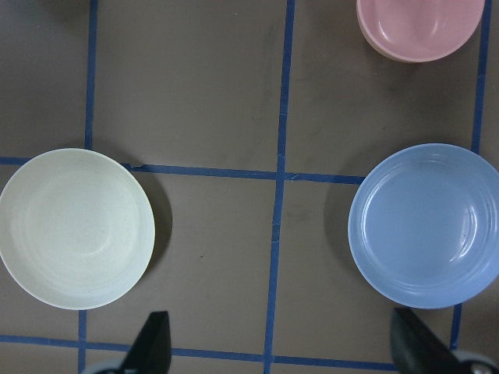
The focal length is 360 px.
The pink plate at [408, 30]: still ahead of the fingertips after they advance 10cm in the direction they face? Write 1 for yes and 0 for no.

1

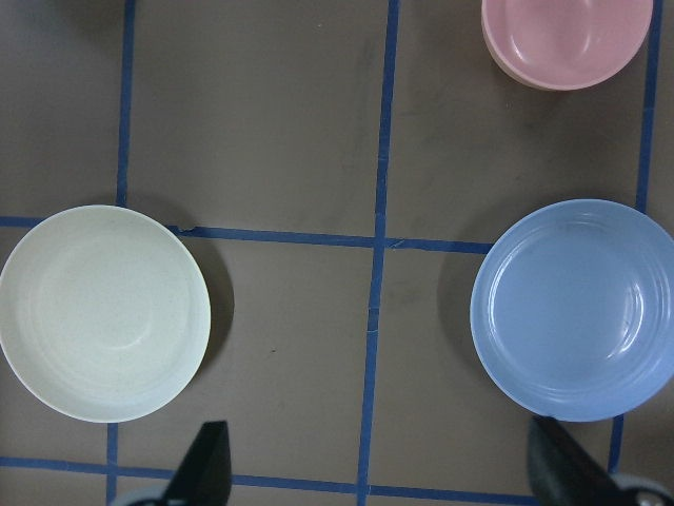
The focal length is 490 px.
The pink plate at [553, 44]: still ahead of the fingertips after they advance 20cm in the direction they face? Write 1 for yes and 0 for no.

1

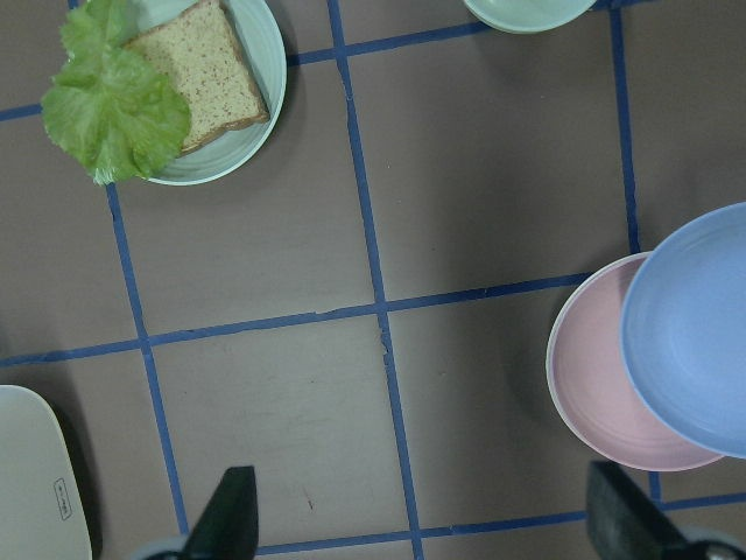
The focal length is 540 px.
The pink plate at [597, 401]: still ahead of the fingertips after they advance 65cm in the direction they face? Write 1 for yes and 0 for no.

0

